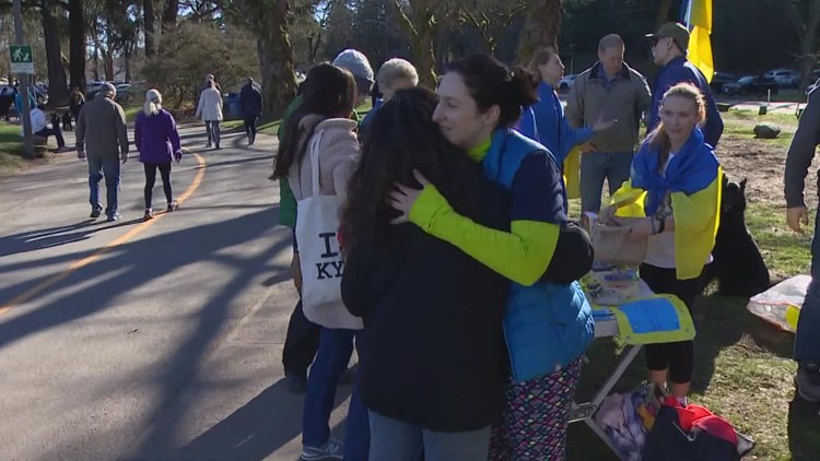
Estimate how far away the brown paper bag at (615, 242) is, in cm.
387.5
